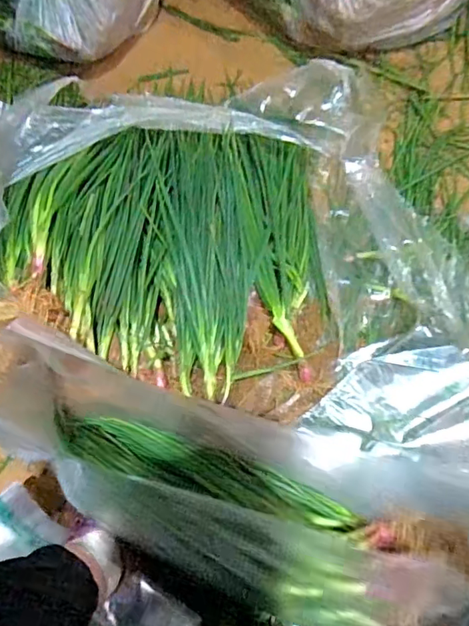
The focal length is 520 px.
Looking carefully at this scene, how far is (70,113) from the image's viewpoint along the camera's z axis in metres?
0.702

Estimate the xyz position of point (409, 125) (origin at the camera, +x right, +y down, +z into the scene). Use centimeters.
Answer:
(27.8, -29.9, 84.6)

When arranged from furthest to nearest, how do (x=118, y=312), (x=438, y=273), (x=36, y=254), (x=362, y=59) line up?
(x=362, y=59), (x=438, y=273), (x=118, y=312), (x=36, y=254)

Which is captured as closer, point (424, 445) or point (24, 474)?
point (424, 445)

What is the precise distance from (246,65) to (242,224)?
0.365 meters

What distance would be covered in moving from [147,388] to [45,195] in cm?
26.2

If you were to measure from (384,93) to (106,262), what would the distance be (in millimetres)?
566

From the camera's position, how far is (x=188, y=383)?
682mm

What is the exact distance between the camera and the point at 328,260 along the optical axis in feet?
2.509

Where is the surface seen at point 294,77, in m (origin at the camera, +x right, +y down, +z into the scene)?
(0.086, -0.346, 0.771)

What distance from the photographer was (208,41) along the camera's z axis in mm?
899

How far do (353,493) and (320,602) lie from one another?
145mm

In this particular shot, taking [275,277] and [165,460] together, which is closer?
[165,460]

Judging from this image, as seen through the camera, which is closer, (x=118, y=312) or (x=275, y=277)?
(x=118, y=312)

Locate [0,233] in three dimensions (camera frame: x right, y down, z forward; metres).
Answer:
(-0.270, -0.092, 0.589)

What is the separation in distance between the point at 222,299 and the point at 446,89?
0.537 meters

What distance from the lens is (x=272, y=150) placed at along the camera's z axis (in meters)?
0.804

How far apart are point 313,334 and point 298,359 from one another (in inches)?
2.36

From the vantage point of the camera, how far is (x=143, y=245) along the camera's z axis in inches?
26.15

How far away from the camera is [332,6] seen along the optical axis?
2.527 feet

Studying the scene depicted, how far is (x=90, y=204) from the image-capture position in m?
0.647

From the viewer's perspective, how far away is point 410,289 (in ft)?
2.254

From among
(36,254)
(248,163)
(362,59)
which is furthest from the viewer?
(362,59)
